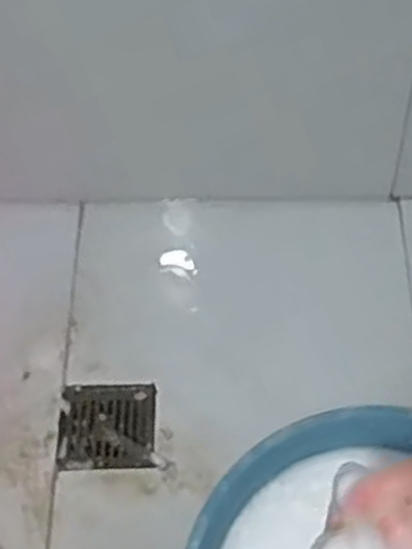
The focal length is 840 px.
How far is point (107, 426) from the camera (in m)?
0.891
